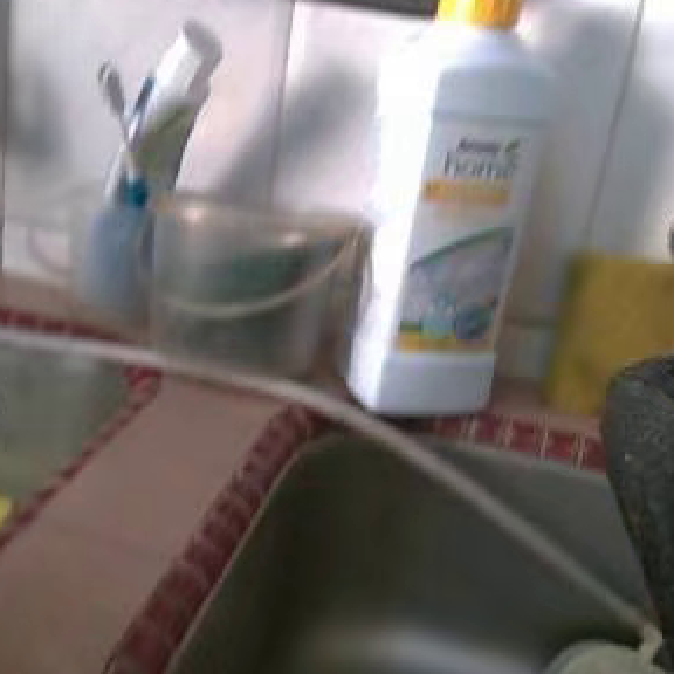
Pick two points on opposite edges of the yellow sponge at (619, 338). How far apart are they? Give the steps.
Actual size ≈ 6.1 cm
Edge pixels: (561, 324), (672, 351)
Size in pixels = √((672 - 561)² + (351 - 324)²) = 114 px
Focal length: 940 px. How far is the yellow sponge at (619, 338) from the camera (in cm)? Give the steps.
Distance from the camera = focal length × actual size / size in pixels = 940 × 6.1 / 114 = 50.3 cm
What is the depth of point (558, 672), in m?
0.52
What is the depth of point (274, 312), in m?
0.50
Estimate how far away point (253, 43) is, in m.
0.57
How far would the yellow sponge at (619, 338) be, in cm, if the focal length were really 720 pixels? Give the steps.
Distance from the camera = focal length × actual size / size in pixels = 720 × 6.1 / 114 = 38.5 cm
